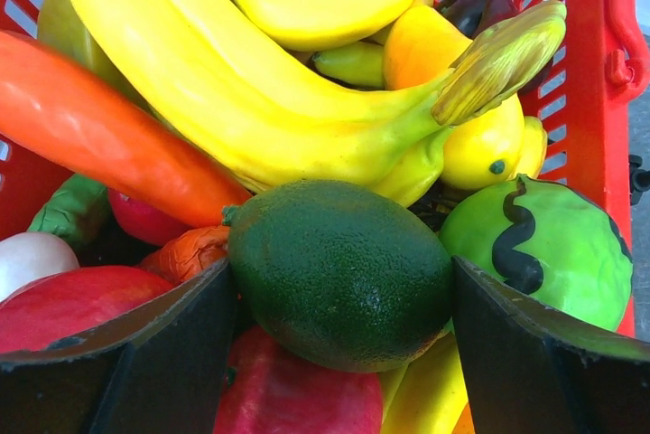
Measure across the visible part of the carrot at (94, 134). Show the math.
Physical size ≈ 3.7 cm
Edges: (75, 171), (118, 92)
Apparent size = √((118 − 75)² + (171 − 92)²) = 90 px
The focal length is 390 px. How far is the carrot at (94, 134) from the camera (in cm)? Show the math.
Distance = focal length × physical size ÷ apparent size = 390 × 3.7 ÷ 90 = 16.0 cm
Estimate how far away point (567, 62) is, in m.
0.22
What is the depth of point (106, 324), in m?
0.09
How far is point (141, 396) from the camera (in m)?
0.08
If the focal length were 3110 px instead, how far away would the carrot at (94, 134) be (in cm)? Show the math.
Distance = focal length × physical size ÷ apparent size = 3110 × 3.7 ÷ 90 = 127.9 cm
